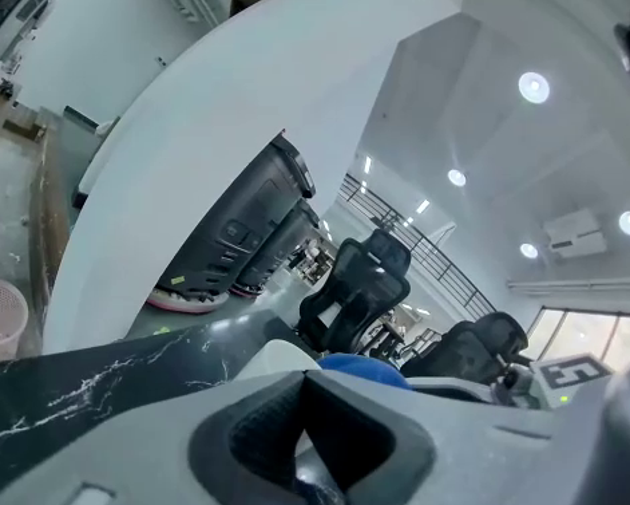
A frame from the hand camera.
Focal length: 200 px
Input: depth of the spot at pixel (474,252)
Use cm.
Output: 598
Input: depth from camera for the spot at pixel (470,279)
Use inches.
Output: 249
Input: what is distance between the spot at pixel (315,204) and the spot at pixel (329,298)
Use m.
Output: 2.59
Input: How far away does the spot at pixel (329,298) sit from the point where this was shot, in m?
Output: 1.28
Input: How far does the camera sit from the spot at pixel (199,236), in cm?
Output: 84
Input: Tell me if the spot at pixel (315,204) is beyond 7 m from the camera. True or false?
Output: false
